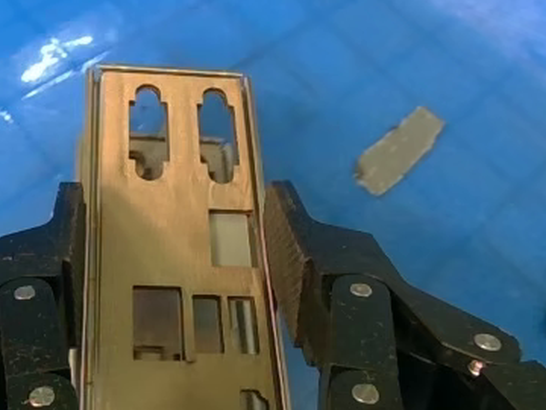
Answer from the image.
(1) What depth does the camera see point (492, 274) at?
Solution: 9.3 in
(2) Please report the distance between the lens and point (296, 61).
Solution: 10.4 in
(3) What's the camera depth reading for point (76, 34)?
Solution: 9.7 in
